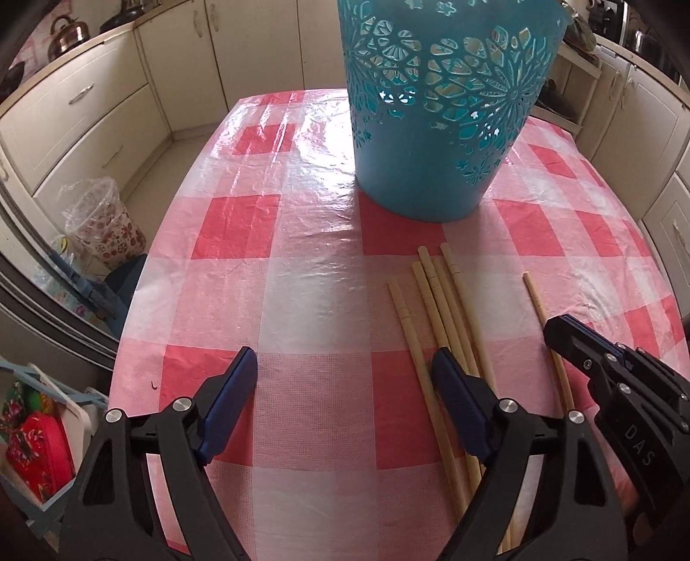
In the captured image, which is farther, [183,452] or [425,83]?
[425,83]

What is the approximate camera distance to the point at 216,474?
9.0 centimetres

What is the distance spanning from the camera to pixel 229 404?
81 mm

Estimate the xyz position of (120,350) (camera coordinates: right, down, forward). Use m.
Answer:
(-0.135, 0.042, 0.114)

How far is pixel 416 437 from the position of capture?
10.3cm

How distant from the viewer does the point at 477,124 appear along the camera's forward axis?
10.0cm

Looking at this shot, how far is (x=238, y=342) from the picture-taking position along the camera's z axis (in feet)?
0.41

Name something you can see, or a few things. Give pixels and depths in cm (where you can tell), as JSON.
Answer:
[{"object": "pink checked tablecloth", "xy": [302, 268], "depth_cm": 15.1}, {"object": "teal perforated basket", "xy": [444, 108], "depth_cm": 9.6}, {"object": "plastic liner", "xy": [104, 225]}]

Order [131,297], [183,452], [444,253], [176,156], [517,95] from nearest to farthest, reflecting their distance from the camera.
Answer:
[183,452], [517,95], [444,253], [131,297], [176,156]

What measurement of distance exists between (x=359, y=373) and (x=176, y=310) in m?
0.11

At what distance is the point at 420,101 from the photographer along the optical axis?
0.10 metres

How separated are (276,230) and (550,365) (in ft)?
0.63

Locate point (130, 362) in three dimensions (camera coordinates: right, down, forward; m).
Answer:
(-0.123, 0.048, 0.112)

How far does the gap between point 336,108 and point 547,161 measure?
0.861ft

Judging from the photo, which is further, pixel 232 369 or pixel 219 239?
pixel 219 239

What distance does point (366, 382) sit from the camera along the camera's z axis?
0.12 m

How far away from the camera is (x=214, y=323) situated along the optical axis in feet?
0.43

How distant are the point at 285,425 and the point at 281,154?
0.20m
